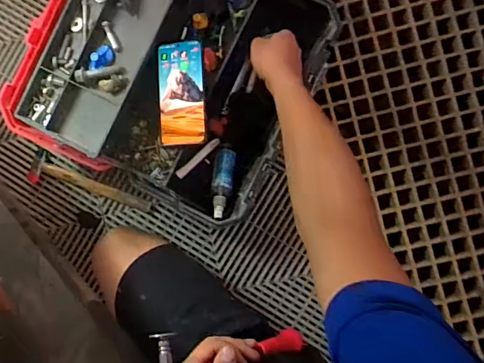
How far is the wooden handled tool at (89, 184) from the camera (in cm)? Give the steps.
Opposite edges: (35, 155), (149, 212)
True size parallel to the image plane: about 25.1 cm
Size in pixels = sqrt((149 - 35)^2 + (212 - 155)^2) = 127 px
Focal length: about 440 px
Depth = focal length * true size / size in pixels = 440 * 25.1 / 127 = 87.0 cm
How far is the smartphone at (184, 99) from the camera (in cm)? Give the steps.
Opposite edges: (179, 42), (184, 145)
True size parallel to the image plane: about 15.9 cm
Size in pixels = sqrt((184 - 179)^2 + (145 - 42)^2) = 103 px
Depth = focal length * true size / size in pixels = 440 * 15.9 / 103 = 67.9 cm
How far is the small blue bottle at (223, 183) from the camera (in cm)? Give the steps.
Opposite edges: (228, 147), (216, 220)
True size parallel to the image plane: about 12.9 cm
Size in pixels = sqrt((228 - 216)^2 + (220 - 147)^2) = 74 px
Depth = focal length * true size / size in pixels = 440 * 12.9 / 74 = 76.7 cm
